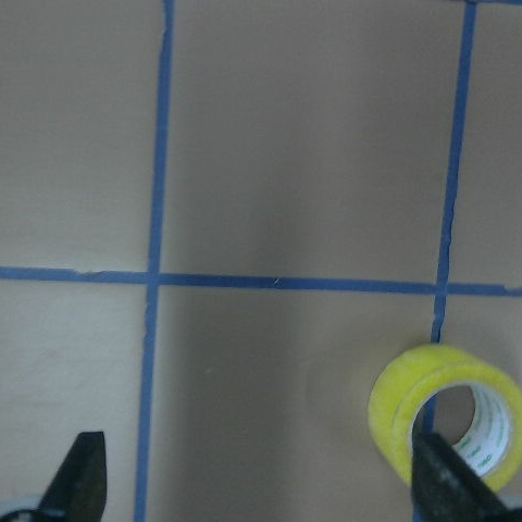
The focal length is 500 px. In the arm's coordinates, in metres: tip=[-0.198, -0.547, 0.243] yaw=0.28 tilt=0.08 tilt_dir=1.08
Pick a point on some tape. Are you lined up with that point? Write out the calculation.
Tape: at (494, 445)
Going straight down, the gripper lands at: (216, 315)
Gap right in the image ≈ 0.219 m
Gap up in the image ≈ -0.107 m
Image right, in the arm's axes = (cos(yaw), sin(yaw)) = (cos(0.28), sin(0.28)) = (0.961, 0.276)
Image up, in the arm's axes = (-sin(yaw), cos(yaw)) = (-0.276, 0.961)
Move = gap right * image right + gap up * image up = 0.219 * (0.961, 0.276) + (-0.107) * (-0.276, 0.961) = (0.240, -0.042) m
Goal = tip + move = (-0.198, -0.547) + (0.240, -0.042) = (0.042, -0.589) m
Length of the move = sqrt(0.240^2 + (-0.042)^2) = 0.244 m
Lined up (within 0.02 m)? 0.244 >= 0.02, so no
